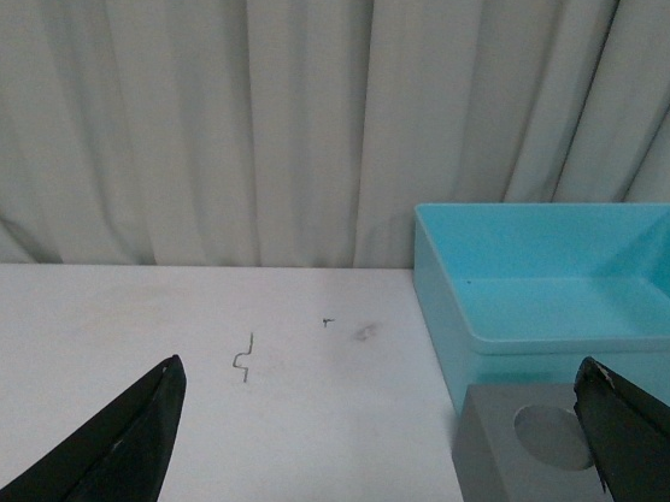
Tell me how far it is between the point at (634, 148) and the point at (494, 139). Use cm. Looks like 15.0 cm.
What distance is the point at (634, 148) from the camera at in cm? Depth: 52.2 cm.
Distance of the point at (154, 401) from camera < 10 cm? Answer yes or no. Yes
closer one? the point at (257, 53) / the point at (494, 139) The point at (257, 53) is nearer the lens.
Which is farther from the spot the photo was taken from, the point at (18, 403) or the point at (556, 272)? It's the point at (556, 272).
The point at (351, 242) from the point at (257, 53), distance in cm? Estimated: 24.3 cm.
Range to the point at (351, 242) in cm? The point at (351, 242) sits about 59.3 cm away.
